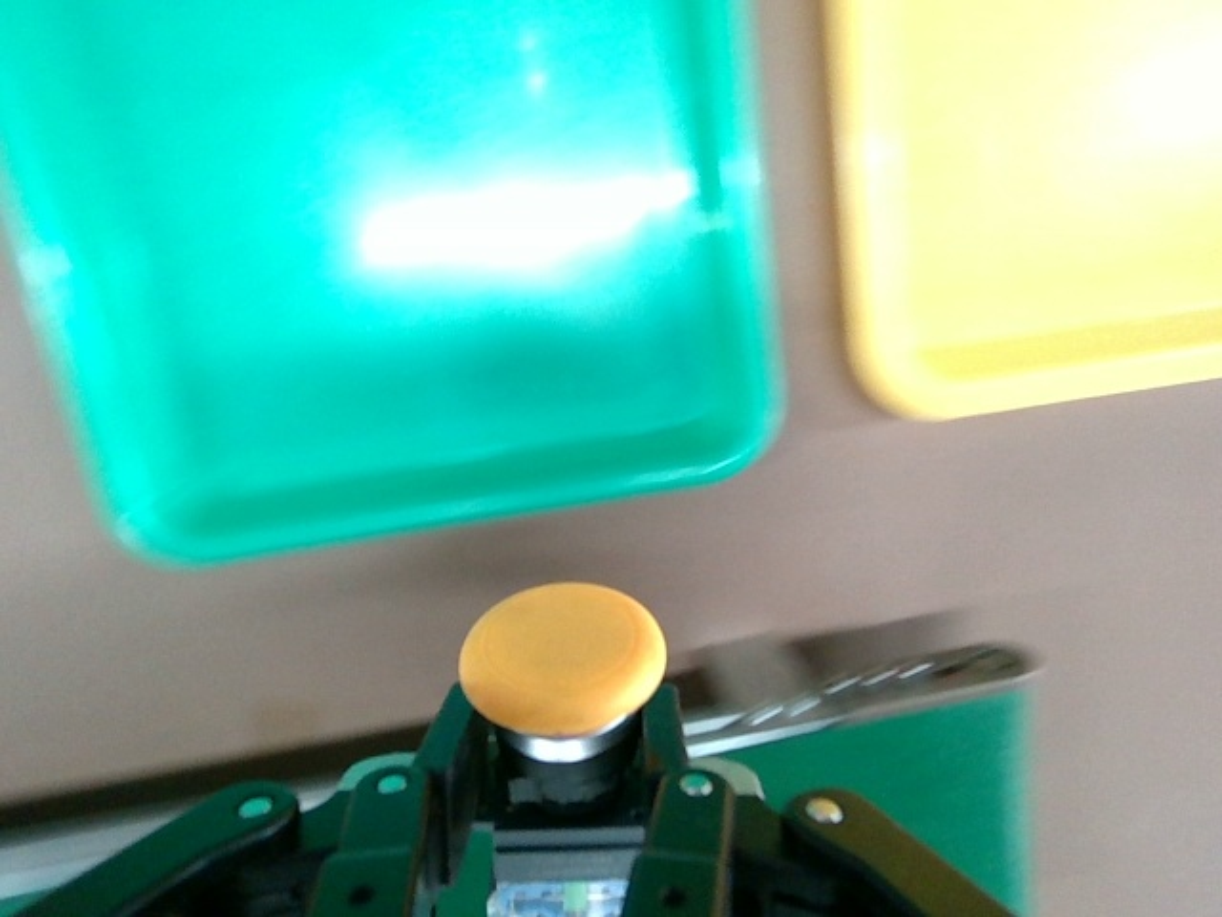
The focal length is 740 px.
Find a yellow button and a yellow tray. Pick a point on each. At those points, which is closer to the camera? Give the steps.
Yellow button: pixel (566, 658), depth ≈ 13.9 cm
Yellow tray: pixel (1028, 144), depth ≈ 29.1 cm
Depths: 13.9 < 29.1
Answer: yellow button
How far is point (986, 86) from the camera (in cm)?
28.5
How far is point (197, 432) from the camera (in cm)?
28.8
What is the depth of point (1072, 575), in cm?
34.1
